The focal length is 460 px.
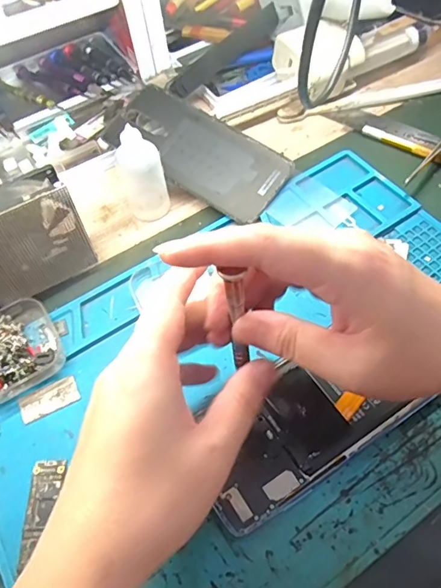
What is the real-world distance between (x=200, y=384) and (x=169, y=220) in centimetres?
16.6

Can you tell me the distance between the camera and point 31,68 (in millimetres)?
516

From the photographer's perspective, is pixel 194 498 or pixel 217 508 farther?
pixel 217 508

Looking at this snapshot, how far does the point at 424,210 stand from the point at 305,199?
9.5 cm

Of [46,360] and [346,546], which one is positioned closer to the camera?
[346,546]

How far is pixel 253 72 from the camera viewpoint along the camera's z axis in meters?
0.487

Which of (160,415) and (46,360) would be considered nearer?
(160,415)

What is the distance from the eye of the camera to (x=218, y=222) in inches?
15.03

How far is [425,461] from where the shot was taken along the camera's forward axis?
0.893ft

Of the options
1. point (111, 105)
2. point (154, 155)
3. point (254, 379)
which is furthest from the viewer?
point (111, 105)

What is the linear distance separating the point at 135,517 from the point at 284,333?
0.334 ft

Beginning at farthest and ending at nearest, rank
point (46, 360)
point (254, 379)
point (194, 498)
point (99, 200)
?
1. point (99, 200)
2. point (46, 360)
3. point (254, 379)
4. point (194, 498)

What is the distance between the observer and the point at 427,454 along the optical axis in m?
0.275

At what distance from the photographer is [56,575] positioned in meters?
0.174

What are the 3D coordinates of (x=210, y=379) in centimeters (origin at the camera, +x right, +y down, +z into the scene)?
(-0.6, 5.2, 28.3)

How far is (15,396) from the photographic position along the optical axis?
31.0 centimetres

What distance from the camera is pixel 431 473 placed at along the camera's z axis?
10.54 inches

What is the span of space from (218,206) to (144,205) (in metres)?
0.061

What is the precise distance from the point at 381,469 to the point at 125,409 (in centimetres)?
16.4

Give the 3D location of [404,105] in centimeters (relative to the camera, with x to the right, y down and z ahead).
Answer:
(17.9, -18.3, 45.0)

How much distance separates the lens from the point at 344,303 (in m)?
0.198

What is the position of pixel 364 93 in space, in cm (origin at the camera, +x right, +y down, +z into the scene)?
(14.5, -20.3, 46.7)

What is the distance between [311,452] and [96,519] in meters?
0.139
